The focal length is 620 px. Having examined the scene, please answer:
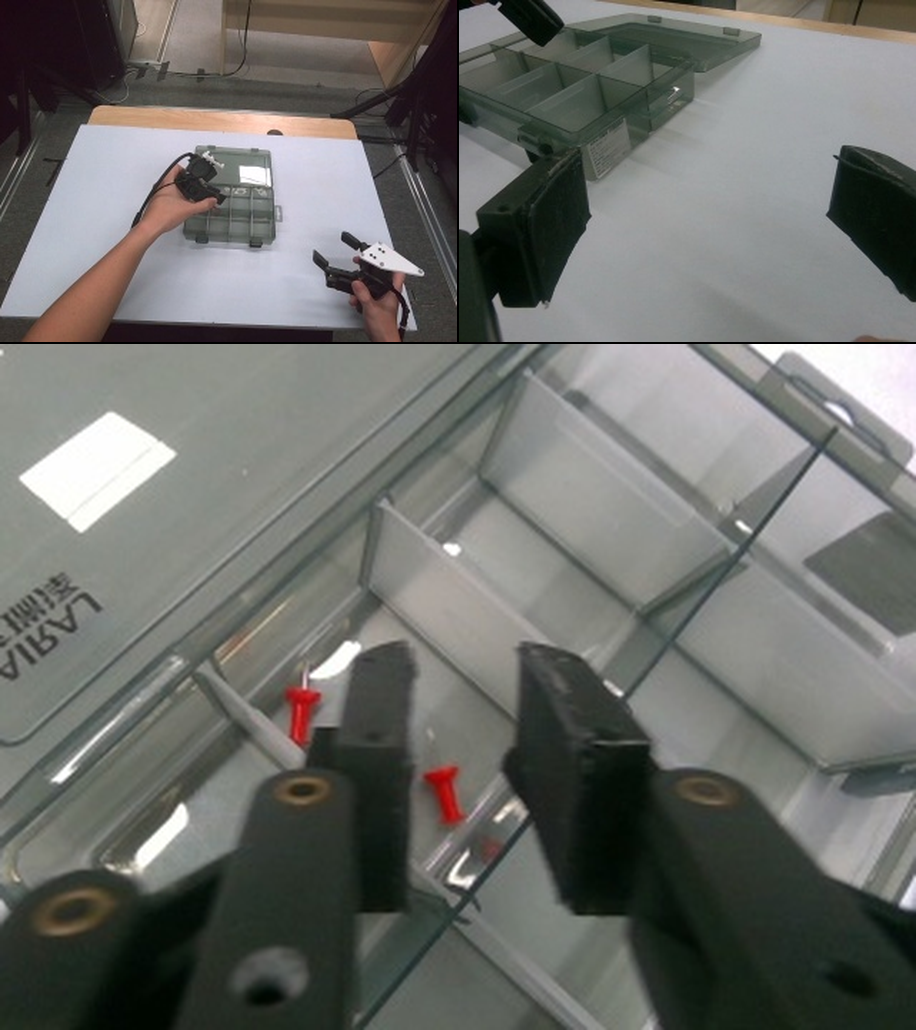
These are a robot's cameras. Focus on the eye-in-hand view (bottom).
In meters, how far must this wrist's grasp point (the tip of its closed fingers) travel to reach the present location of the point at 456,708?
0.05

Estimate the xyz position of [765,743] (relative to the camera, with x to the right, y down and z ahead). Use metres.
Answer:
(0.084, 0.015, 0.178)

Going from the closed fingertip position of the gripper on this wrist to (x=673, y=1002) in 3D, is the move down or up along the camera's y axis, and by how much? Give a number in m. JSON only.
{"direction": "down", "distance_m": 0.030}

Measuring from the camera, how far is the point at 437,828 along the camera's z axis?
0.15 meters

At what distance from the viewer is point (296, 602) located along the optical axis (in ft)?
0.52

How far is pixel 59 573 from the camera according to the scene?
0.15 meters

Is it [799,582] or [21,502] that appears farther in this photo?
[799,582]

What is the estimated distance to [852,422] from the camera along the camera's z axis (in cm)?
17.0

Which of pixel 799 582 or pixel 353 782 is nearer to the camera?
pixel 353 782

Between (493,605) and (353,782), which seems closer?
(353,782)

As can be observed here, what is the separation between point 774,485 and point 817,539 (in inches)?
1.18

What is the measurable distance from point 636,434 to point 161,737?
0.536 ft

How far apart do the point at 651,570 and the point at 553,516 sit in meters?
0.03

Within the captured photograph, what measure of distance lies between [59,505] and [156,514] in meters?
0.02

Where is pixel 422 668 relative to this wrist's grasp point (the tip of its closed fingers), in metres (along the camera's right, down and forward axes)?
(-0.009, -0.007, 0.050)

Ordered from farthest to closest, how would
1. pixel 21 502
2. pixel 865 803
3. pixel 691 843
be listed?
pixel 865 803 > pixel 21 502 > pixel 691 843

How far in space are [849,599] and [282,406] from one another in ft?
0.57

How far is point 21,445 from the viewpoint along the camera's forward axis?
6.06 inches

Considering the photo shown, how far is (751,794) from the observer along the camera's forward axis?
73 mm

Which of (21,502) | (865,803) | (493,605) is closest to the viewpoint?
(493,605)

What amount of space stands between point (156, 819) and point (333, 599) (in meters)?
0.07

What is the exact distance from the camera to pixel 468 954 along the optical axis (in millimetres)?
147

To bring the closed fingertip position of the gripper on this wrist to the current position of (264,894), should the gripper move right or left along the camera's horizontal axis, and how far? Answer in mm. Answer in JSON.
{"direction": "left", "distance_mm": 17}

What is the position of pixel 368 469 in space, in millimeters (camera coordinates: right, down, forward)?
(-25, -61, 172)

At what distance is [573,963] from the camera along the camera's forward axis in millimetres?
152

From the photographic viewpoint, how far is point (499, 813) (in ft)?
0.51

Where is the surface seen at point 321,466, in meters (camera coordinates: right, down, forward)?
(-0.038, -0.061, 0.169)
